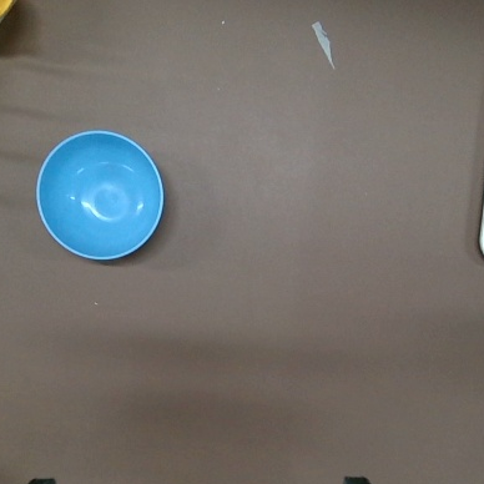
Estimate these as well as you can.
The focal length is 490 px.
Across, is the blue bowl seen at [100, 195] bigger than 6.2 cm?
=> yes
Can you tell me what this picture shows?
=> A shiny, round blue bowl sits on a plain brownish-grey surface, with a small pale scrap near the top and parts of other objects just visible at the edges.
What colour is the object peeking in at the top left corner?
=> It is yellow.
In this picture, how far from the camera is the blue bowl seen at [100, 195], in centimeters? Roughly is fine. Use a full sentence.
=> The camera depth at the blue bowl seen at [100, 195] is 55 cm.
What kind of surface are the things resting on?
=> A plain, flat brownish-grey surface
